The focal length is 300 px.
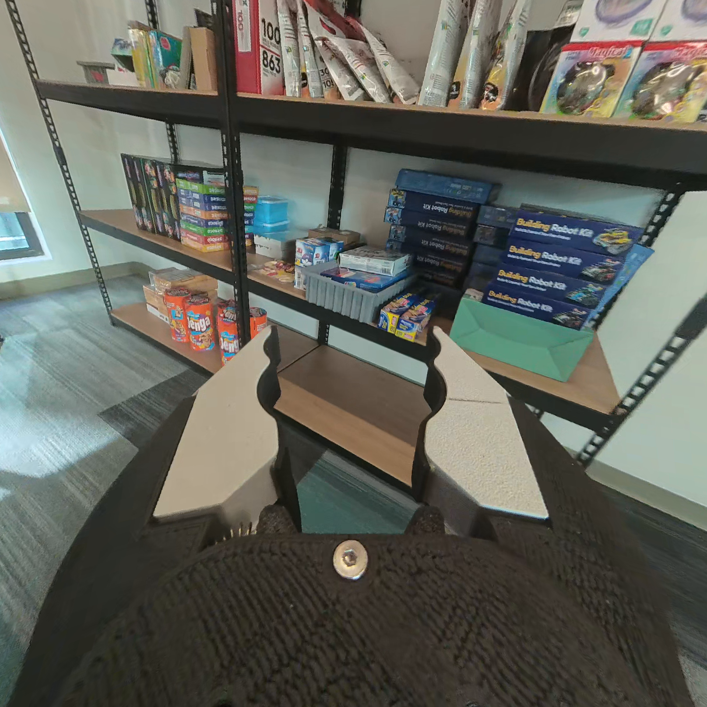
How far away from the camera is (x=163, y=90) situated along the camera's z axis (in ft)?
3.08

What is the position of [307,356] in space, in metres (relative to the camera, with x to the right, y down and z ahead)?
(-0.268, 0.020, 1.723)

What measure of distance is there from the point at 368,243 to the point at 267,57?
0.75 meters

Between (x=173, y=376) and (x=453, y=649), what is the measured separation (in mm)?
1797

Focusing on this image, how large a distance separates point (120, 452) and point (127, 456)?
0.125 ft

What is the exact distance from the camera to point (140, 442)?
1.21 metres

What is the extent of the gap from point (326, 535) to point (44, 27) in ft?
10.29

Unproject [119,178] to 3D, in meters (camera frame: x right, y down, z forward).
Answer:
(-1.765, -1.322, 2.234)

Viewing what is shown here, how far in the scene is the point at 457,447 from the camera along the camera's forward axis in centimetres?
7.4

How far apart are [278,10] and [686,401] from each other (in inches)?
72.67

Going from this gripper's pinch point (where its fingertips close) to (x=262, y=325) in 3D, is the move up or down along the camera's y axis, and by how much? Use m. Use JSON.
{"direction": "up", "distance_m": 0.128}

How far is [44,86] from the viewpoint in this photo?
4.085ft

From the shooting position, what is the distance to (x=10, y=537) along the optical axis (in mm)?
880

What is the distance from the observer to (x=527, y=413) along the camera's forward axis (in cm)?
8.5

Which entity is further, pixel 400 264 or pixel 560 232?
pixel 400 264

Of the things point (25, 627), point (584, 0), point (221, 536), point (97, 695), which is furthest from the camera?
point (25, 627)

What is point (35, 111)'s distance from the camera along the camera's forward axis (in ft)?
5.97

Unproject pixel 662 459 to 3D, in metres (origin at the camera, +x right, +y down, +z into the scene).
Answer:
(1.259, 0.432, 1.206)

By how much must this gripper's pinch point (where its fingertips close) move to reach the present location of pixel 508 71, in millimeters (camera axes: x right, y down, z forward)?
(341, -607, 499)

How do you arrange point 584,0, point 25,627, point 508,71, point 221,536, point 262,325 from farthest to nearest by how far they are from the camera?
point 262,325, point 25,627, point 508,71, point 584,0, point 221,536

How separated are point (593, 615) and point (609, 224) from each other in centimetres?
76.7

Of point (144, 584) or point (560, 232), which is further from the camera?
point (560, 232)

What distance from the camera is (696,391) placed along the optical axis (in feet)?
3.50

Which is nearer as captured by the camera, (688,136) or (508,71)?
(688,136)

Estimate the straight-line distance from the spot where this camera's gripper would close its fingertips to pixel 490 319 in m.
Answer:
0.72

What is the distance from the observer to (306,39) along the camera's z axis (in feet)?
2.70

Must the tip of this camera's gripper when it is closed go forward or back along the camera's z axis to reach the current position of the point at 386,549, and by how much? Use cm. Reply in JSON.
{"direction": "back", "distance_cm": 10.2}
